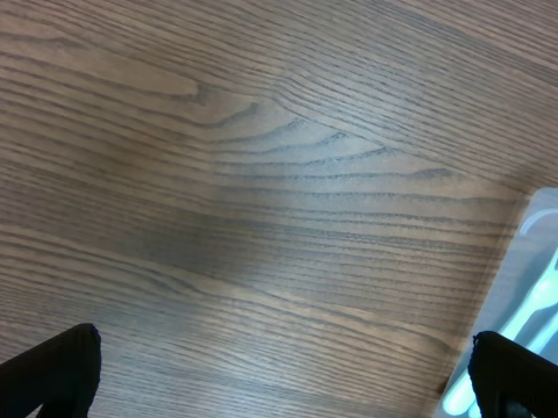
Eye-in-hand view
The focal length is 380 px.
How far from the camera would you say the surface at x=204, y=136 is? Reply in plain English. The surface at x=204, y=136 lies at roughly 0.248 metres from the camera.
How far away from the viewer does the surface at x=426, y=334 sit? Reply in plain English. The estimated depth of the surface at x=426, y=334 from the camera is 0.289 metres.
How far into the scene is the surface at x=155, y=328, counting from the camera? Reply in plain English. The surface at x=155, y=328 has a depth from the camera of 0.265 metres.
How much distance separates the camera from the surface at x=159, y=369? Reply in plain English. In this image, the depth of the surface at x=159, y=369 is roughly 0.271 metres.
How far off is the surface at x=394, y=377 from whoever took this picture? Reply in plain English. The camera sees the surface at x=394, y=377 at a depth of 0.292 metres.
Please determine how far apart the surface at x=200, y=249 and the surface at x=394, y=377 are. Reply in plain English. From the surface at x=200, y=249 to the surface at x=394, y=377 it is 0.182 metres.
How far do you reckon the surface at x=155, y=328 is from the surface at x=159, y=369? Reply in plain English. The straight-line distance between the surface at x=155, y=328 and the surface at x=159, y=369 is 0.032 metres.
How far is the surface at x=426, y=334 away from the surface at x=204, y=136? Reply in plain English. The segment joining the surface at x=426, y=334 and the surface at x=204, y=136 has a length of 0.223 metres.
